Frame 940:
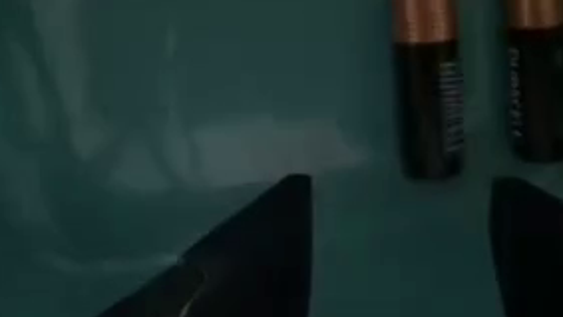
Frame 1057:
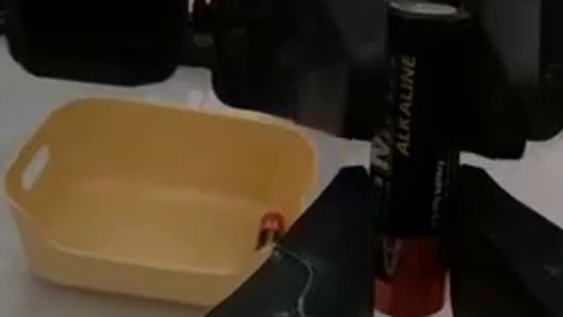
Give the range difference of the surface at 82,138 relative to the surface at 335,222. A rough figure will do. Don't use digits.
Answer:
three hundred fourteen millimetres
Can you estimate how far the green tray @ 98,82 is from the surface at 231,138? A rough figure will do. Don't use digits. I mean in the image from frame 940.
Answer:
thirty-three millimetres
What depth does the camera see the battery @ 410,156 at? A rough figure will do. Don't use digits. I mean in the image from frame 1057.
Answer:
ninety millimetres
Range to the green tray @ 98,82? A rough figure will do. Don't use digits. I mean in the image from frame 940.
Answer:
one hundred fifty-four millimetres
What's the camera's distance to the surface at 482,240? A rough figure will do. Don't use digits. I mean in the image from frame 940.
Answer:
one hundred sixty-four millimetres
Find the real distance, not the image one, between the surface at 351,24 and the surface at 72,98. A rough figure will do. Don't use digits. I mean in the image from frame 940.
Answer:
sixty-seven millimetres
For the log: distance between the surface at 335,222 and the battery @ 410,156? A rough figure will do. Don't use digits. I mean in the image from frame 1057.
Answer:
fifteen millimetres
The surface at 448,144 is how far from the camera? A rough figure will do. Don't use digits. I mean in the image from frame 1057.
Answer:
ninety-one millimetres
